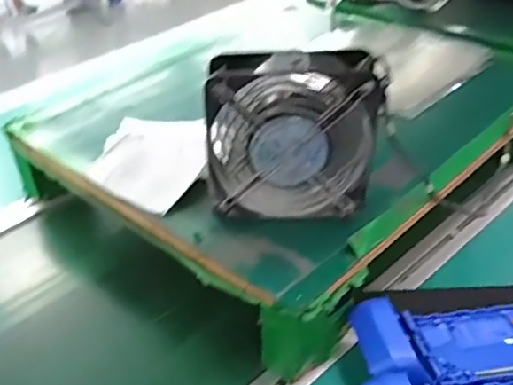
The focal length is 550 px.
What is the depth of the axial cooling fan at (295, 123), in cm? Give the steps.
Endpoints: (203, 99), (386, 99)
Physical size ≈ 17.2 cm
Size in pixels = 386 − 203 = 183 px
Distance = focal length × physical size ÷ size in pixels = 550 × 17.2 ÷ 183 = 51.7 cm
